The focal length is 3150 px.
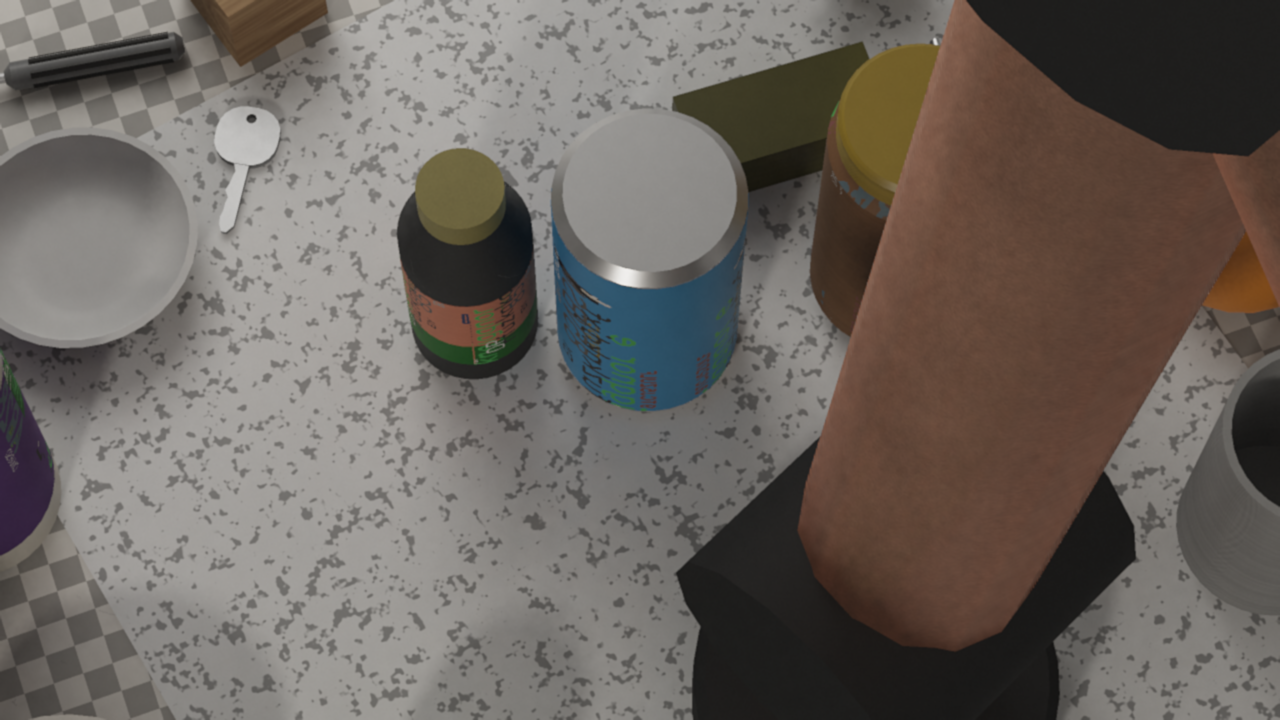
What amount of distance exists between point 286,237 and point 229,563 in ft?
0.422

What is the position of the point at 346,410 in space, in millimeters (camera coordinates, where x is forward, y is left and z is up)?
(1148, 107, -18)

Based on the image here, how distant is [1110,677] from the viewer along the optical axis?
1111mm

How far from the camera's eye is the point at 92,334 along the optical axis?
3.760ft

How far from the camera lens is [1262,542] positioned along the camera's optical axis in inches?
41.69

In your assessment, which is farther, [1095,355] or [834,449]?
[834,449]

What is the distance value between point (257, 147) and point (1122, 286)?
59.8 cm

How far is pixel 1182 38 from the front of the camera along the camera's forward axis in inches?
19.21

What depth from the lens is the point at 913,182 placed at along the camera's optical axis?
673 millimetres

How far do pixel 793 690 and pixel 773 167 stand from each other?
273 mm

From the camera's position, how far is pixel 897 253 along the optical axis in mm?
705

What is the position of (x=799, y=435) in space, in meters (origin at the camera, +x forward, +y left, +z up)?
(1.145, -0.058, -0.027)

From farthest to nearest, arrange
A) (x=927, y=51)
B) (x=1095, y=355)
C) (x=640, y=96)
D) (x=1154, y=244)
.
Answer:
(x=640, y=96), (x=927, y=51), (x=1095, y=355), (x=1154, y=244)

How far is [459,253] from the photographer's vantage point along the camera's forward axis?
1.066 m

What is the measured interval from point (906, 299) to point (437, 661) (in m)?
0.443

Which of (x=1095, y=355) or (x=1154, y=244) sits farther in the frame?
(x=1095, y=355)

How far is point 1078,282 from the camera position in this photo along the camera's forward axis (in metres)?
0.638

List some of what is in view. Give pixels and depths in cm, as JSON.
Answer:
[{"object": "bottle", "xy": [468, 266], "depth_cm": 107.0}, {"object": "key", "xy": [244, 152], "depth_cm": 118.3}]
